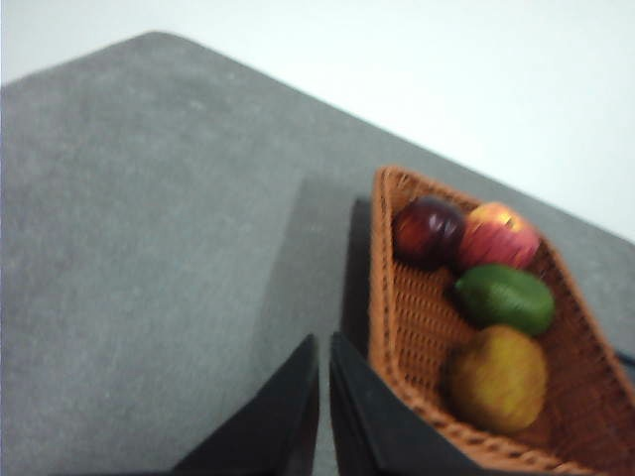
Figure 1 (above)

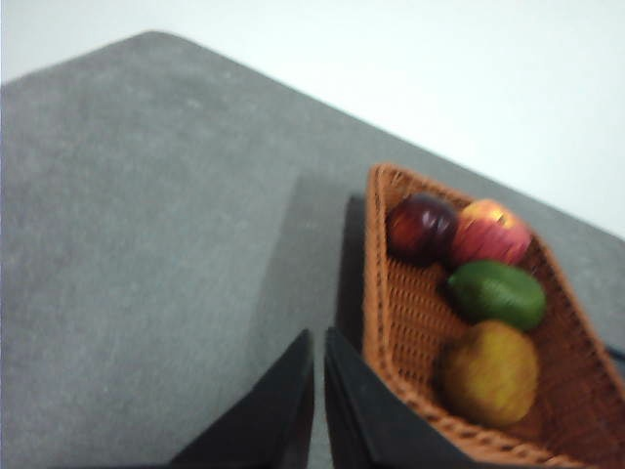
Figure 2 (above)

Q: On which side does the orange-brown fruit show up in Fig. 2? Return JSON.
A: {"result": "right"}
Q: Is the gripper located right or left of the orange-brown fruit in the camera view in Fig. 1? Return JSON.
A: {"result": "left"}
